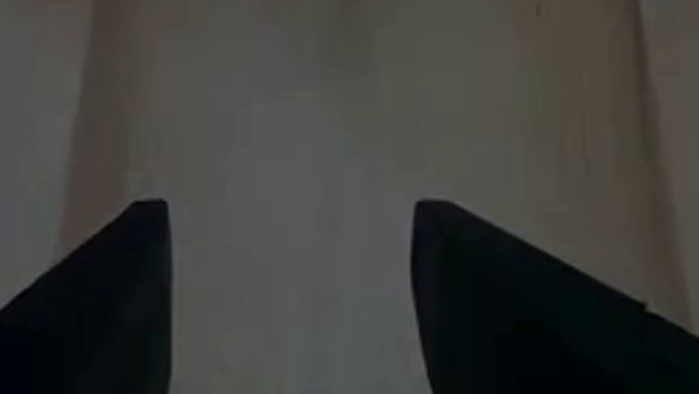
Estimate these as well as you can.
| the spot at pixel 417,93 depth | 21.7 centimetres |
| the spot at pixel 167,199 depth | 20.6 centimetres |
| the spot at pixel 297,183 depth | 20.8 centimetres |
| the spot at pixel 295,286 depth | 20.0 centimetres |
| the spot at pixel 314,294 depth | 20.0 centimetres |
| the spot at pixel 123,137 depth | 21.1 centimetres |
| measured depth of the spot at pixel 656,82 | 21.9 centimetres |
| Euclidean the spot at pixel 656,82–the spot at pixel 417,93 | 5.6 centimetres |
